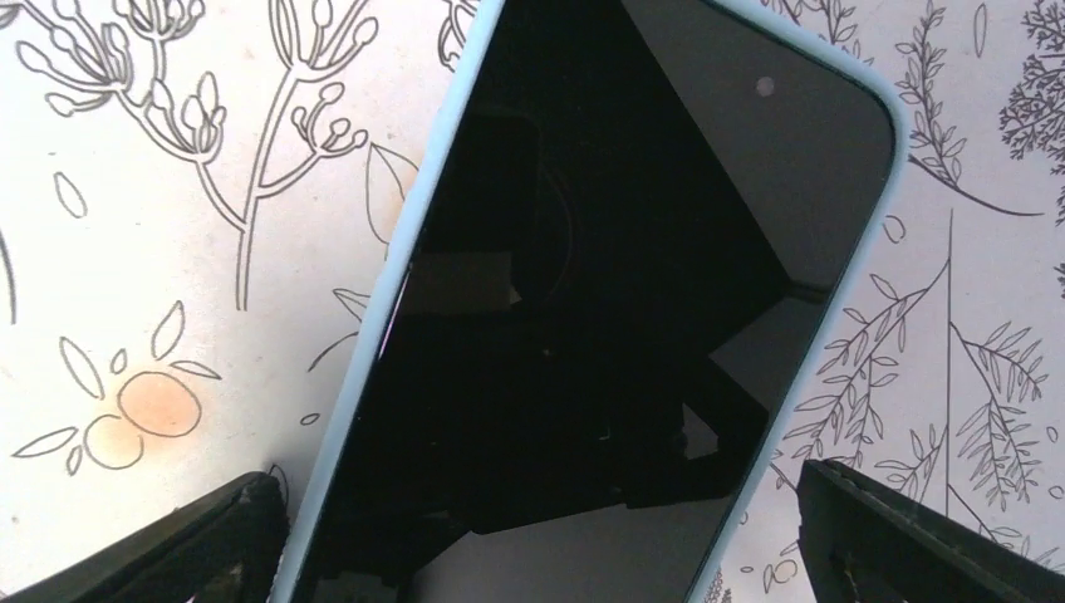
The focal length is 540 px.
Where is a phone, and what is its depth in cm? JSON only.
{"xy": [659, 168], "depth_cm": 8.6}
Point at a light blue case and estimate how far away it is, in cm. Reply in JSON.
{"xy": [364, 358], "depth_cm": 9.0}
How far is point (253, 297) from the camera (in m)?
0.089
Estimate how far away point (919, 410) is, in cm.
11.8
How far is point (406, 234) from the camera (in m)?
0.084
